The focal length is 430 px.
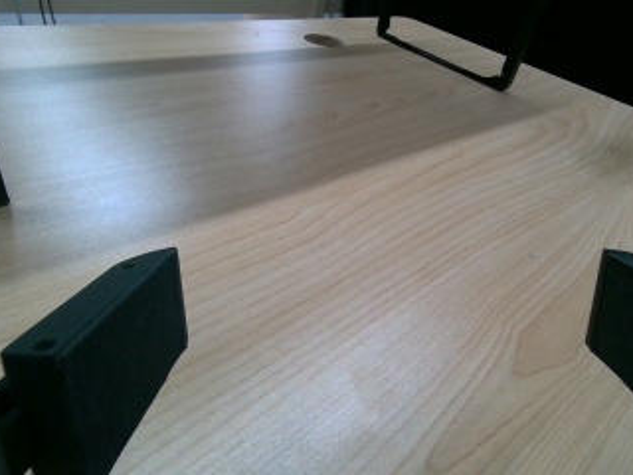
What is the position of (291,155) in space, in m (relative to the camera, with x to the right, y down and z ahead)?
(-0.016, -0.056, 0.294)

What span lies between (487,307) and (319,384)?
0.311ft

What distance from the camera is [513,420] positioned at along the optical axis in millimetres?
158

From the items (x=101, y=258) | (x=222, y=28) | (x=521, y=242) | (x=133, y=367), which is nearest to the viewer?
(x=133, y=367)

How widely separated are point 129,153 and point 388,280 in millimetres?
175

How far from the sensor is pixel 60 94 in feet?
1.045

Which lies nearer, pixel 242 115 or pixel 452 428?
pixel 452 428

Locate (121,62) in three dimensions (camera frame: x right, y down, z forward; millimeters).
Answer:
(-168, -152, 382)

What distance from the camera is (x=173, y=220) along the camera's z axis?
0.735ft

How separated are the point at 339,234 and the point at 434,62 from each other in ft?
1.328

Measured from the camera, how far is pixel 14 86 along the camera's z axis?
0.317m

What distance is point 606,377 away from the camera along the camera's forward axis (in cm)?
17.8

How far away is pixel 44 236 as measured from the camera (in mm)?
204

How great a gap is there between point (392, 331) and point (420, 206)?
10.6 centimetres

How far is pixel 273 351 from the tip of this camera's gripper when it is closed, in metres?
0.076

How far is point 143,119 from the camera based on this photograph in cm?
30.4

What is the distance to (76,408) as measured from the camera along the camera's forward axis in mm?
60

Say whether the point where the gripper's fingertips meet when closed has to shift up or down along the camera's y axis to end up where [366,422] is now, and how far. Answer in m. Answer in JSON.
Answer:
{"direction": "down", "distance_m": 0.058}

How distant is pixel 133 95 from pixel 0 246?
0.576 ft

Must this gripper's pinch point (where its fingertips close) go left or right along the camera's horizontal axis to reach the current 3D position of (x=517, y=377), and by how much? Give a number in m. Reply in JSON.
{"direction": "right", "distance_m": 0.067}

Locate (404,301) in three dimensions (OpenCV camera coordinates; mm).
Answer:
(42, 30, 200)

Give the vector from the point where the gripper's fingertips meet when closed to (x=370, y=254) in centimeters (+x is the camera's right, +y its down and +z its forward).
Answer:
(1.1, 0.1, 11.2)

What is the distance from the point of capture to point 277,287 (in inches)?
7.73

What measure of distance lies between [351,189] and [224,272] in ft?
0.350

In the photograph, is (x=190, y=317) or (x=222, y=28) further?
(x=222, y=28)

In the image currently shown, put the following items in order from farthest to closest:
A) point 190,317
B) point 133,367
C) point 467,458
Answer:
point 190,317
point 467,458
point 133,367

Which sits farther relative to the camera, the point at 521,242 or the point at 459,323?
the point at 521,242
